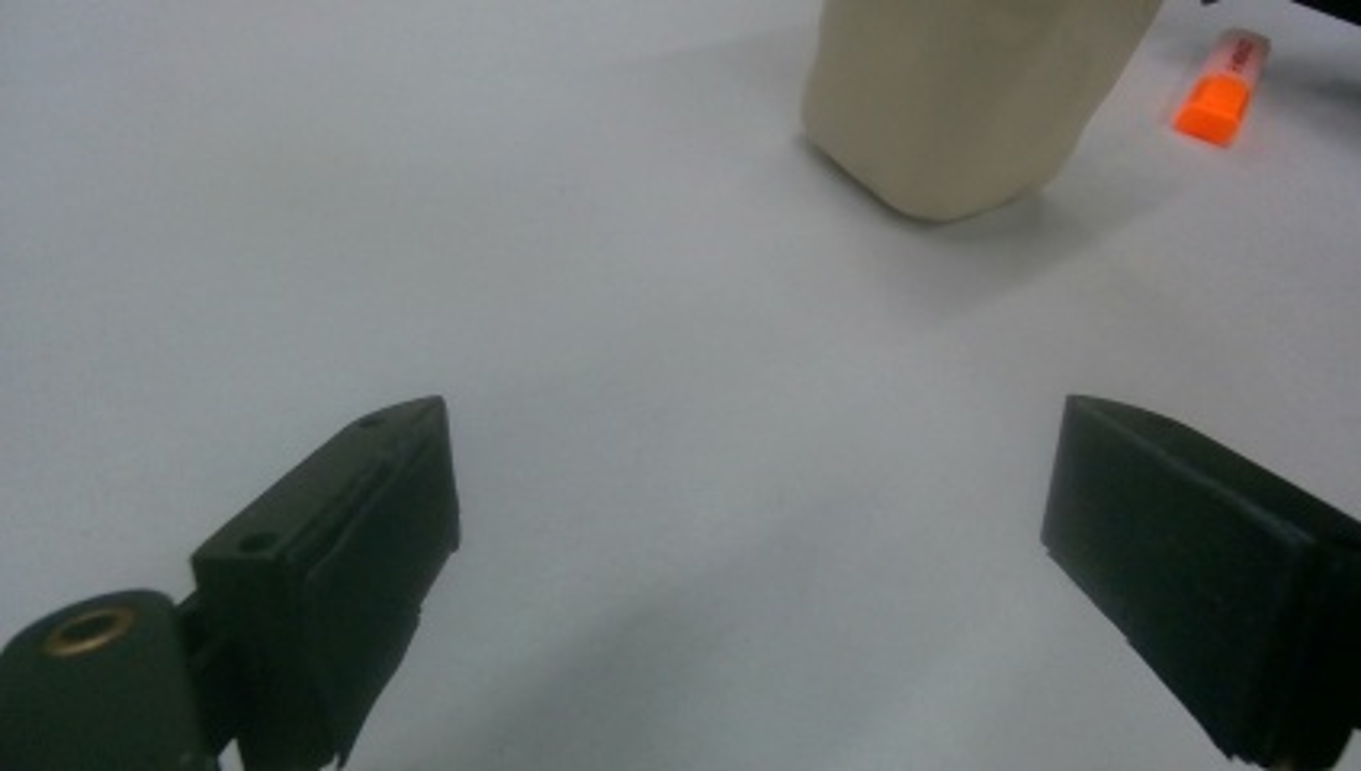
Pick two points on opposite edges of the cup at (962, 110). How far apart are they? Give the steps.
Real size ≈ 9.6 cm
Opposite edges: (804, 110), (1096, 110)
Apparent size = 1096 - 804 = 292 px
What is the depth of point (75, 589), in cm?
13.2
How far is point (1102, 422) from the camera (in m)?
0.083
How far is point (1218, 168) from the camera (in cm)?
29.6
